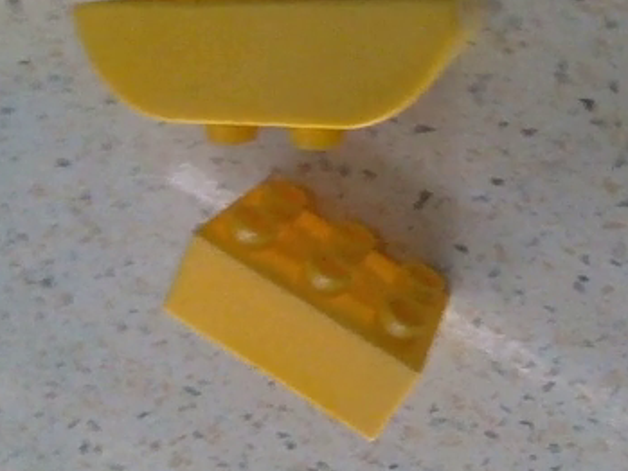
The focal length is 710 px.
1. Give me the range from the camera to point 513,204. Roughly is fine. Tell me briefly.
The distance from the camera to point 513,204 is 14cm.
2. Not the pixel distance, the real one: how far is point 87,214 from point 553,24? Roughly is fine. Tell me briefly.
Straight-line distance, point 87,214 to point 553,24: 11cm.
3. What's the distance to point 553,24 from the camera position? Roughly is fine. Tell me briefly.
Point 553,24 lies at roughly 12cm from the camera.
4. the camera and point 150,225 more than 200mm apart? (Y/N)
N
